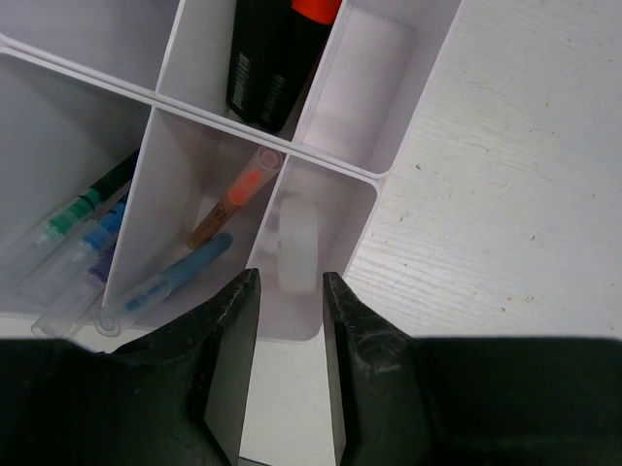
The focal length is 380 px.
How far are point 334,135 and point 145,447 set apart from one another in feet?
0.712

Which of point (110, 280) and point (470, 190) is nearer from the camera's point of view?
point (110, 280)

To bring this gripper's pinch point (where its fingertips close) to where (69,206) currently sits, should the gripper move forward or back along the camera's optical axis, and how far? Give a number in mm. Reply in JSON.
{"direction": "forward", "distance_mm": 24}

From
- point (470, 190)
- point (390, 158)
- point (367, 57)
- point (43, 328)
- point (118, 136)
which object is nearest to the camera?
point (43, 328)

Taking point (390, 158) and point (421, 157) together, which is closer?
point (390, 158)

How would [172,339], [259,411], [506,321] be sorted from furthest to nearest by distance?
[259,411] > [506,321] > [172,339]

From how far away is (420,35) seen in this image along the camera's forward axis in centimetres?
22.5

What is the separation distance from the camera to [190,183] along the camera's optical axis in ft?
0.694

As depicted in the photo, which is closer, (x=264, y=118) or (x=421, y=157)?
(x=264, y=118)

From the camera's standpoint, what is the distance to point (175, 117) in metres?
0.154

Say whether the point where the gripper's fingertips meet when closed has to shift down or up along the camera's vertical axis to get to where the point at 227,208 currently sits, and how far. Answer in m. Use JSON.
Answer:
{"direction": "up", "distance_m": 0.032}

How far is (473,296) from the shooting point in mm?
273

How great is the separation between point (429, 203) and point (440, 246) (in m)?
0.032

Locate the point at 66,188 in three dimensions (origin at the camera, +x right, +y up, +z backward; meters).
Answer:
(-0.113, 0.023, -0.180)

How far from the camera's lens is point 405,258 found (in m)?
0.268

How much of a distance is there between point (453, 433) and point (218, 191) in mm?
239

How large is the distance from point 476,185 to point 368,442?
0.226 meters

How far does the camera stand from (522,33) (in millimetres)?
229

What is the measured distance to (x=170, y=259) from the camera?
0.224 m

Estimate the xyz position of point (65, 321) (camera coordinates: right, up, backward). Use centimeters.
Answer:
(-9.5, -3.4, -15.0)

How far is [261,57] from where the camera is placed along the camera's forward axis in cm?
18.8

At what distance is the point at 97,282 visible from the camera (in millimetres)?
162

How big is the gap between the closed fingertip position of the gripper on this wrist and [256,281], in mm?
13

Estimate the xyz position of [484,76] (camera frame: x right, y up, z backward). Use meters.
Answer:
(0.113, 0.100, -0.236)

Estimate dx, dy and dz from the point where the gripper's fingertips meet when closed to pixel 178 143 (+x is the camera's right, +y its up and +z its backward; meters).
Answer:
(-0.051, 0.058, -0.020)

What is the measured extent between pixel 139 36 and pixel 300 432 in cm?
29.8
